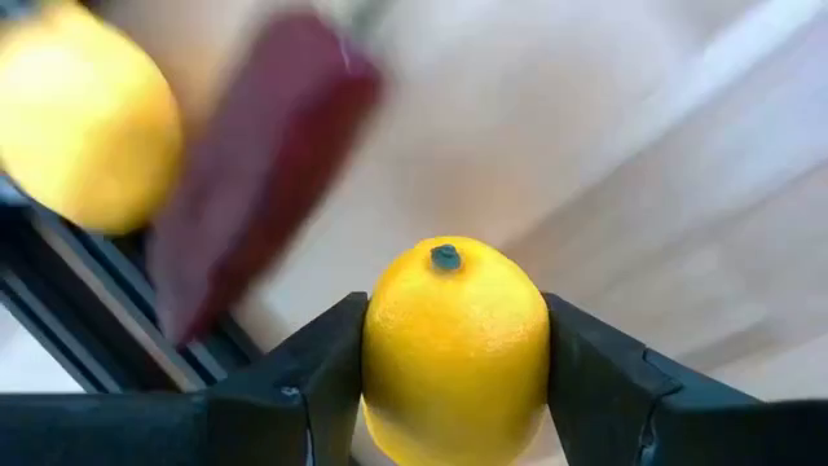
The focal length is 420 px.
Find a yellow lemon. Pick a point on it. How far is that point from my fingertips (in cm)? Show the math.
Where the fingertips would meet: at (456, 310), depth ≈ 11.0 cm
Yellow lemon: at (453, 339), depth ≈ 7.9 cm
Ahead = object depth − fingertip depth = 7.9 − 11.0 = -3.1 cm
Right of the fingertips ≈ -0.3 cm
Down from the fingertips ≈ 0.0 cm
Distance = √(ahead² + right² + down²) = √((-3.1)² + (-0.3)² + 0.0²) = 3.1 cm
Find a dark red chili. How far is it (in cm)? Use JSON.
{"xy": [260, 155], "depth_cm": 11.5}
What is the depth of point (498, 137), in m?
0.130
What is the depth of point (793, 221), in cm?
11.7
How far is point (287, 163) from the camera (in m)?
0.118
